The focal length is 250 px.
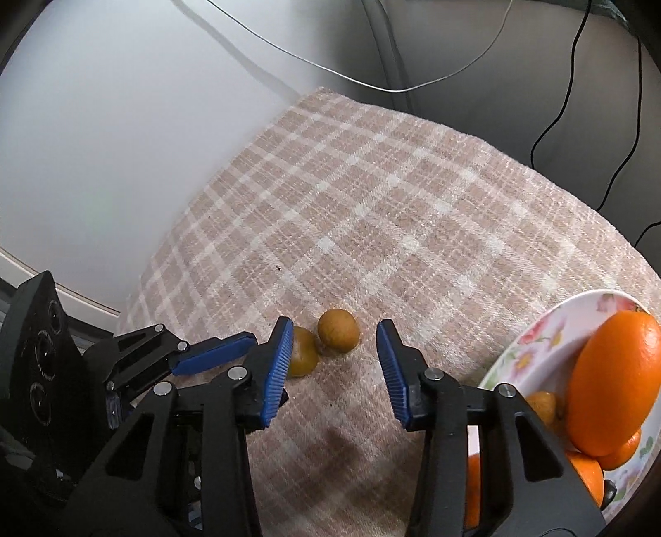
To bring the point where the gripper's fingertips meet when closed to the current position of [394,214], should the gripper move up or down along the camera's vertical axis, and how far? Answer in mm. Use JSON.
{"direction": "up", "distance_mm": 71}

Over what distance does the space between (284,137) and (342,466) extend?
1.066ft

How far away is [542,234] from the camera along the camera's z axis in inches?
5.38

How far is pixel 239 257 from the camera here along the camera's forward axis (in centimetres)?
21.8

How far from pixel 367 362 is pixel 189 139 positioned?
30.6cm

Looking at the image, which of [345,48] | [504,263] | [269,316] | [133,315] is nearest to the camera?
[504,263]

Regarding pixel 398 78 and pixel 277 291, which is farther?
pixel 398 78

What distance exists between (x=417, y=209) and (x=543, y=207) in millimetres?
106

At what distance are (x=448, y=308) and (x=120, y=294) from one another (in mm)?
419

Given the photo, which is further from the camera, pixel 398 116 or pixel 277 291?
pixel 398 116

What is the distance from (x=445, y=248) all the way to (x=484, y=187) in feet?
0.209

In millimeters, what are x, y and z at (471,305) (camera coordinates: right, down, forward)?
(86, 27, 140)

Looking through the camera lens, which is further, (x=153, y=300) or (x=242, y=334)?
(x=153, y=300)

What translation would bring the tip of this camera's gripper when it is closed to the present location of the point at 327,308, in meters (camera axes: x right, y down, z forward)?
(-0.005, -0.004, 0.044)

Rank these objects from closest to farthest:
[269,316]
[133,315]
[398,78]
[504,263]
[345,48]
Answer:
[504,263]
[269,316]
[133,315]
[345,48]
[398,78]

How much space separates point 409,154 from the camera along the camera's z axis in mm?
205

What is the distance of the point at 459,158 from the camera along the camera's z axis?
18.3 centimetres

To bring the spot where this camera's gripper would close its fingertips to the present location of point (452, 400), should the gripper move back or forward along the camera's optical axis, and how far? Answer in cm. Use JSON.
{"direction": "back", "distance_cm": 6.6}

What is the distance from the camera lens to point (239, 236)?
0.756ft

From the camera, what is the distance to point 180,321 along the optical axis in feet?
0.695

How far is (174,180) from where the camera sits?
0.268 metres

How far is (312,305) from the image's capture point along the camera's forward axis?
178 millimetres

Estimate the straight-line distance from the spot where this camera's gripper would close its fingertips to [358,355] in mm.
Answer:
36

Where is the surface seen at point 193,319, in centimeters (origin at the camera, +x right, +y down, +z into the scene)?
(-12.9, 5.4, 20.7)

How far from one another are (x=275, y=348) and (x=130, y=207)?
293mm

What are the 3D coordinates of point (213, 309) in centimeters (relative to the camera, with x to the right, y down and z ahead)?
(-10.4, 4.2, 20.4)

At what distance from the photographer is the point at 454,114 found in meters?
0.329
